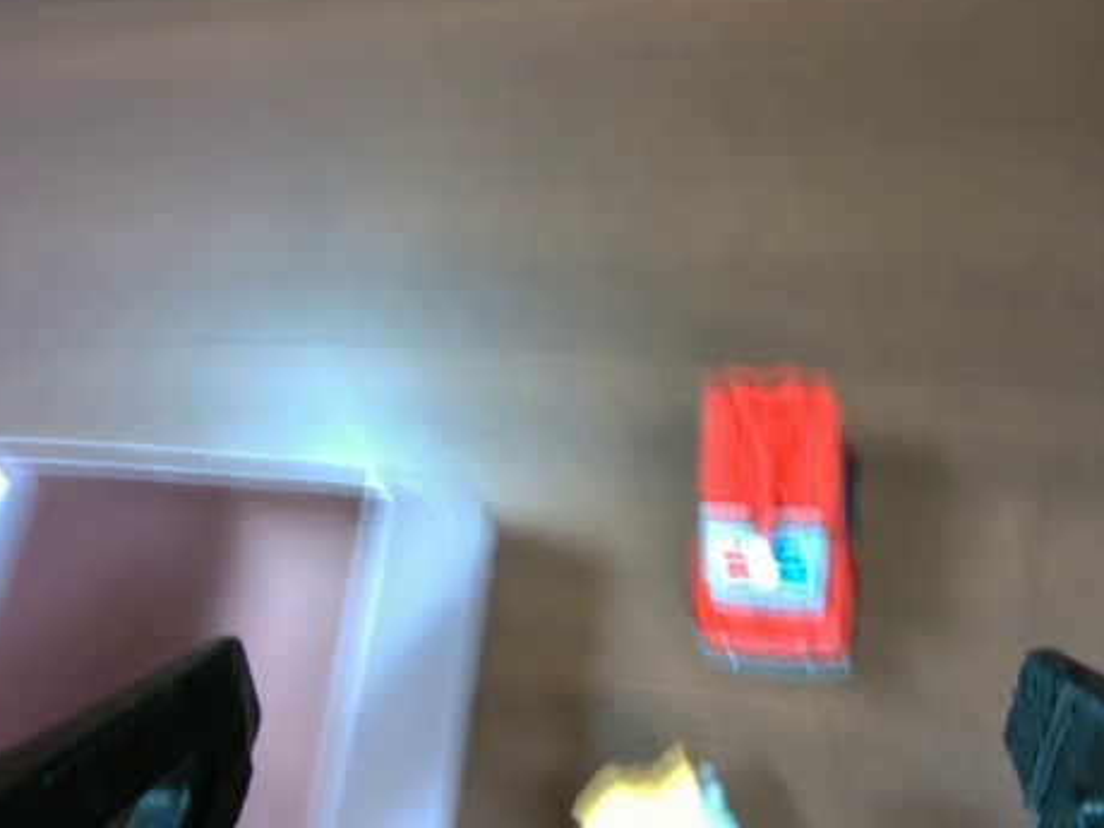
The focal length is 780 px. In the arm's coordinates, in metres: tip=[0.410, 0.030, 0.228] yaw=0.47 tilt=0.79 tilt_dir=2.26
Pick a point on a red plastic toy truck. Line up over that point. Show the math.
Red plastic toy truck: at (774, 555)
Where the gripper would land: (774, 670)
Offset right in the picture ≈ 0.006 m
Offset up in the picture ≈ 0.036 m
Picture right, in the arm's axes = (cos(yaw), sin(yaw)) = (cos(0.47), sin(0.47)) = (0.892, 0.453)
Picture up, in the arm's axes = (-sin(yaw), cos(yaw)) = (-0.453, 0.892)
Move = offset right · picture right + offset up · picture up = 0.006 · (0.892, 0.453) + 0.036 · (-0.453, 0.892) = (-0.011, 0.035) m
Target = tip + move = (0.410, 0.030) + (-0.011, 0.035) = (0.399, 0.065) m
Length of the move = √((-0.011)² + 0.035²) = 0.037 m
Lined up before the move (within 0.02 m)? 0.037 ≥ 0.02, so no
